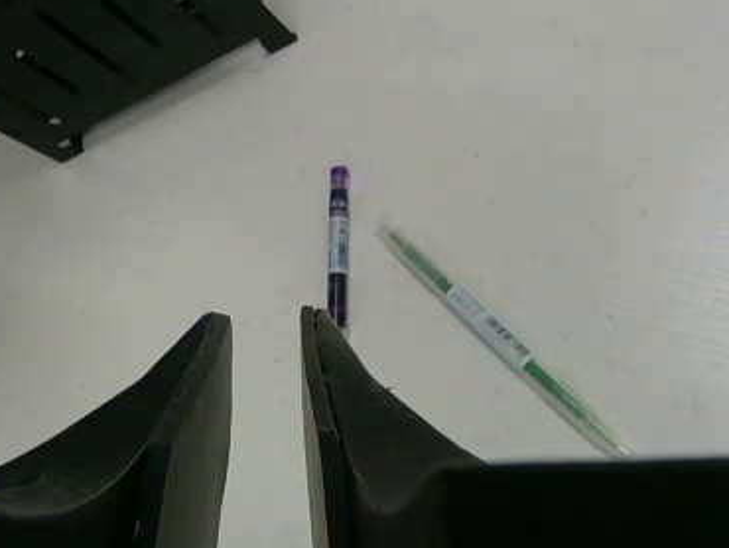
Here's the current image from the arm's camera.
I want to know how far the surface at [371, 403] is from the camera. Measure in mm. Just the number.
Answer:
98
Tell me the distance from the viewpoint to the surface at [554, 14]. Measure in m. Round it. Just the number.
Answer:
0.38
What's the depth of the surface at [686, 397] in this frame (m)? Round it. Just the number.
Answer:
0.32
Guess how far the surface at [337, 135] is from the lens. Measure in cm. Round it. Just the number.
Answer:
42
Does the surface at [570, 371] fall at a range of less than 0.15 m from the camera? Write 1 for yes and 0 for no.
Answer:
0
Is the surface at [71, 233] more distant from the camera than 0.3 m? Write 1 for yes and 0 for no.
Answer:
1
